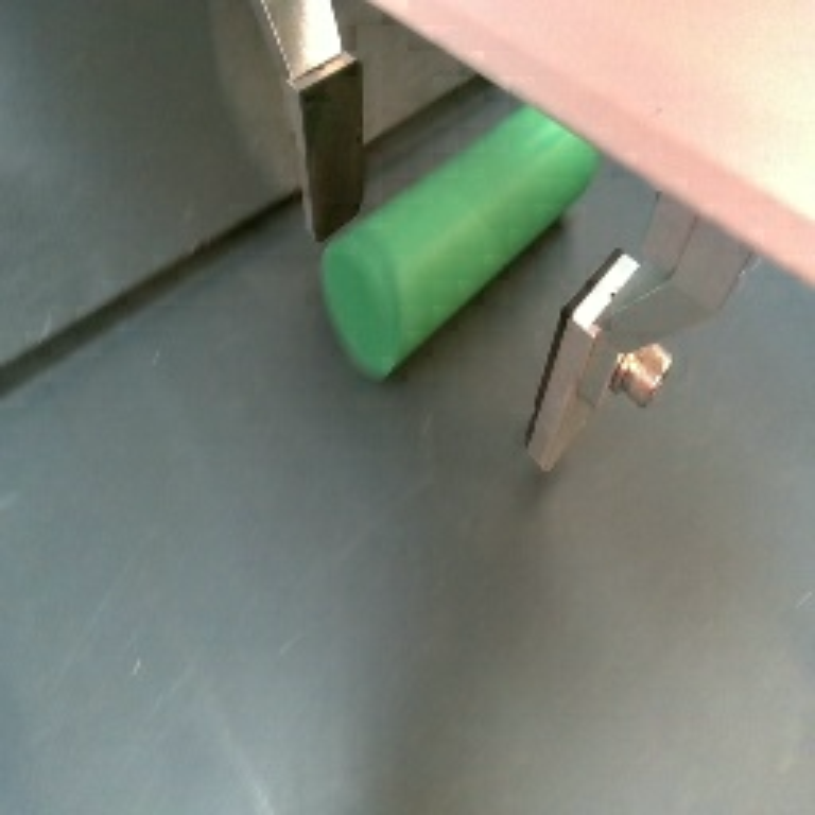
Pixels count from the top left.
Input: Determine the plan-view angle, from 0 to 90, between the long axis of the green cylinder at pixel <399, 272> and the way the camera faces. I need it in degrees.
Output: around 48°
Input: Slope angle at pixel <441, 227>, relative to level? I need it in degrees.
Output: around 28°
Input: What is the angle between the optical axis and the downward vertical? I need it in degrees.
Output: around 38°
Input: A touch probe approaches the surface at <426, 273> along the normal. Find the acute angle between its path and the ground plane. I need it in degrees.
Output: around 39°
